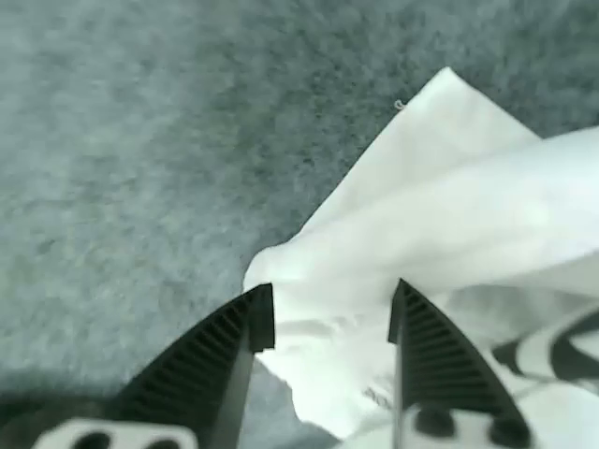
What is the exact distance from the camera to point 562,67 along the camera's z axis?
0.14 m

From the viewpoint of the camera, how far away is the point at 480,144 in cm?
14.3

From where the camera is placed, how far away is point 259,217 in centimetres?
15.5

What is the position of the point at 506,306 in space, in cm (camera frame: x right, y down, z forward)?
(7.0, 2.7, 14.2)

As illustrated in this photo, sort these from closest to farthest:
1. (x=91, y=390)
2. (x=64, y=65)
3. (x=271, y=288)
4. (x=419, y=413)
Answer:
(x=419, y=413)
(x=271, y=288)
(x=64, y=65)
(x=91, y=390)

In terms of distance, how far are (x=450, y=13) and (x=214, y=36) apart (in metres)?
0.08

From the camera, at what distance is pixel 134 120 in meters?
0.15

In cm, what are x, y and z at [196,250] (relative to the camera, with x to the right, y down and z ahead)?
(-3.9, 0.9, 16.0)

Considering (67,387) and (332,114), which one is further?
(67,387)

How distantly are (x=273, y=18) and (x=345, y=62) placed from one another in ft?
0.09

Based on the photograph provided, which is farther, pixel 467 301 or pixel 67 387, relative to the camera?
pixel 67 387

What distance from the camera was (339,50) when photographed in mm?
142

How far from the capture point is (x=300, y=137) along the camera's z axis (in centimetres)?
14.8

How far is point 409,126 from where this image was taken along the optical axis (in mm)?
144

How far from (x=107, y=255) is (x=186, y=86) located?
0.07 metres

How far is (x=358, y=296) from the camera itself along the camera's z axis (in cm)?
14.4

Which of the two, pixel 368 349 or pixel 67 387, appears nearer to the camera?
pixel 368 349

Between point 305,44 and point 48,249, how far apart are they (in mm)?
123

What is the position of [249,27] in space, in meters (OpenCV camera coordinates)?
(-0.016, -0.067, 0.143)

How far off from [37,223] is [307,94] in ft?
0.37

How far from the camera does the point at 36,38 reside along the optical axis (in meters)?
0.15

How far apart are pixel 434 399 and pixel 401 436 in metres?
0.01

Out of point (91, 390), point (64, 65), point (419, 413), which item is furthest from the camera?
point (91, 390)
